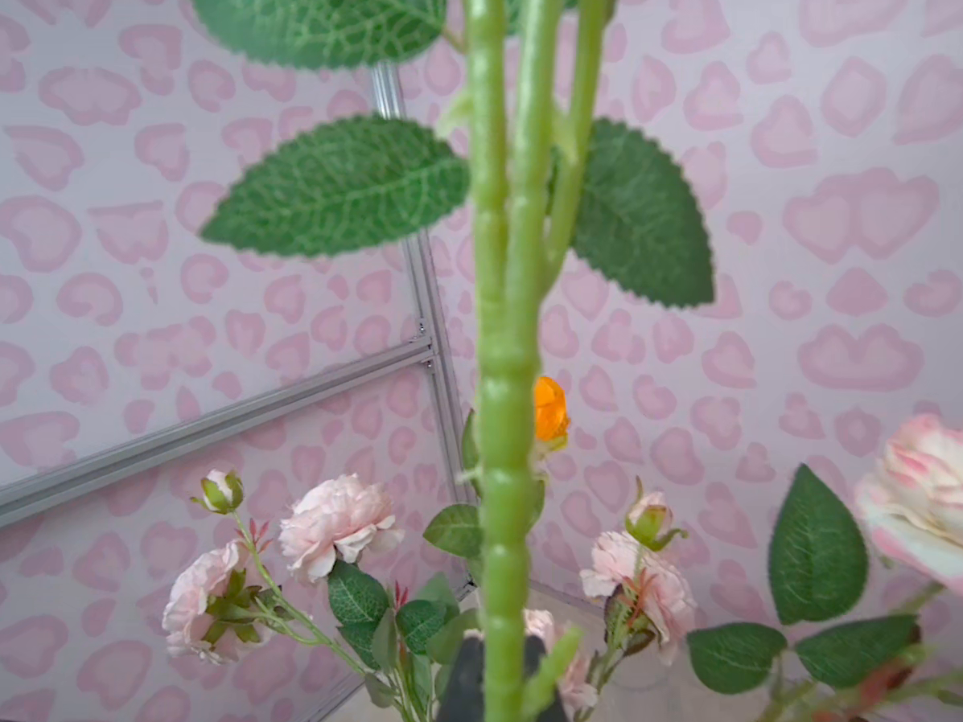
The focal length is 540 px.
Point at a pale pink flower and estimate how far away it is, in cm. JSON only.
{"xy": [342, 516], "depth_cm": 33.5}
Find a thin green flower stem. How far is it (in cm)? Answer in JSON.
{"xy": [508, 342], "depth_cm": 5.9}
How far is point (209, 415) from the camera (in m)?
0.664
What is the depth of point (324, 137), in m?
0.067
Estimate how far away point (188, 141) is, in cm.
65.5
